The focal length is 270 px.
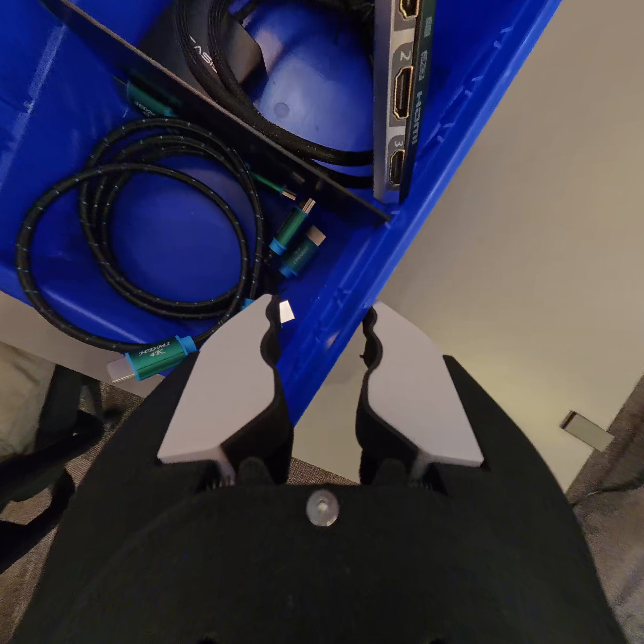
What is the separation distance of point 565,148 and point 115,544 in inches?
12.55

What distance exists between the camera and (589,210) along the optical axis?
21.2 centimetres

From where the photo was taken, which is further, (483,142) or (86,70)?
(483,142)

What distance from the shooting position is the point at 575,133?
20.2 centimetres

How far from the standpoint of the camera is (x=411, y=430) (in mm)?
67

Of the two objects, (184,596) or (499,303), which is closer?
(184,596)

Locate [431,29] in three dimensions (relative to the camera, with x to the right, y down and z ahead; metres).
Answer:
(0.035, -0.094, 0.087)

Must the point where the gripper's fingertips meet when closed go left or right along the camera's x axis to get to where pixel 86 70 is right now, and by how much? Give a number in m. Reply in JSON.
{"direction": "left", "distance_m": 0.135}

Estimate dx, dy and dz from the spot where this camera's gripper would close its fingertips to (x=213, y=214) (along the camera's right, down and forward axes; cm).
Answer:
(-8.1, -7.0, 5.8)

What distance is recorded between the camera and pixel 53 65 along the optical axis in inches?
5.60

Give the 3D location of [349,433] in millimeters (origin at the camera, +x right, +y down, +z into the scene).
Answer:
(24, 97, 236)

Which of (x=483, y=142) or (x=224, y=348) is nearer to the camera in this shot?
(x=224, y=348)

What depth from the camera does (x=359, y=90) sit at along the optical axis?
0.628 feet

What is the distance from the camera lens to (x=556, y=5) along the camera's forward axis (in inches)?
3.99

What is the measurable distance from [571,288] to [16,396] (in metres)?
0.579

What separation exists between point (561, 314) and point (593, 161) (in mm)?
118

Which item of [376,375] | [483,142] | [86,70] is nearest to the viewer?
[376,375]

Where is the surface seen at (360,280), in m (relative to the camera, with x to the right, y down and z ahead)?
(0.019, -0.020, 0.132)

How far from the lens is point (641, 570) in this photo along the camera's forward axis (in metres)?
1.138

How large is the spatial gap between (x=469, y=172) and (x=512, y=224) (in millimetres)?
52

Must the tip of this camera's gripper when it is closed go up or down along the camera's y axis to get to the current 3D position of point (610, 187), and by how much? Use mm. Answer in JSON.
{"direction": "up", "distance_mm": 94}

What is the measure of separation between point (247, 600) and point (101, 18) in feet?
0.854

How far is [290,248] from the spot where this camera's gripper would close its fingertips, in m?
0.078

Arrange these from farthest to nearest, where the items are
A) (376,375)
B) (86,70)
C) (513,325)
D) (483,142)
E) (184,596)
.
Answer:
1. (513,325)
2. (483,142)
3. (86,70)
4. (376,375)
5. (184,596)

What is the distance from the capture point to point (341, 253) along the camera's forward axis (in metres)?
0.206

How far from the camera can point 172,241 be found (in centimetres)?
20.4

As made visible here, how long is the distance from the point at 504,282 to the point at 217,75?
248 millimetres
